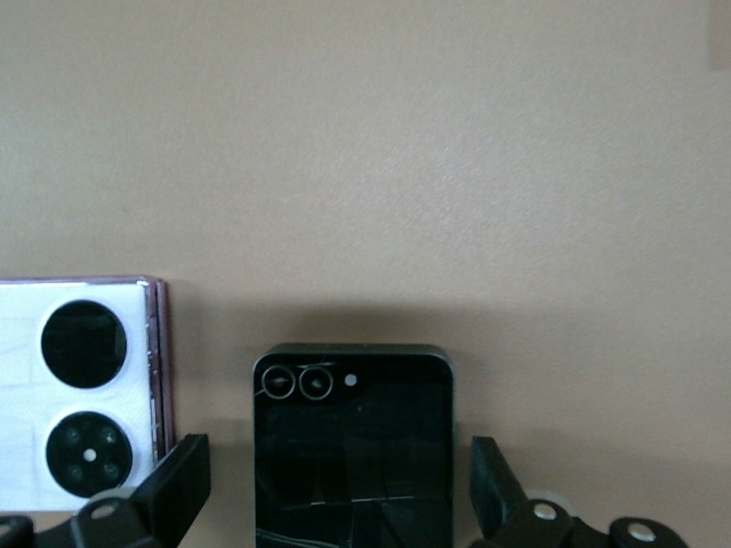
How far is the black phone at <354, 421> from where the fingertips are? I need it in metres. 0.016
